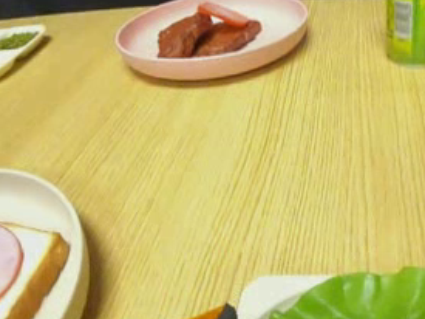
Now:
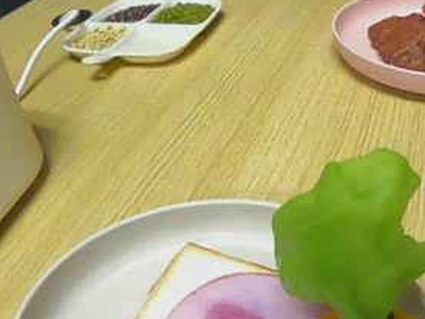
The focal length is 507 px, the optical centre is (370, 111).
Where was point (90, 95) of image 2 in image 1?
out of view
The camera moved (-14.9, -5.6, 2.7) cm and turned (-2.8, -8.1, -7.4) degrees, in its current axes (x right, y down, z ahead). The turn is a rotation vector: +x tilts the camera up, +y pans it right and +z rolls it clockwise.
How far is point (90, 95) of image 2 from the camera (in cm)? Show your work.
Match in image 1: out of view, so can't triangulate
Depth by eye ≈ 43.2 cm
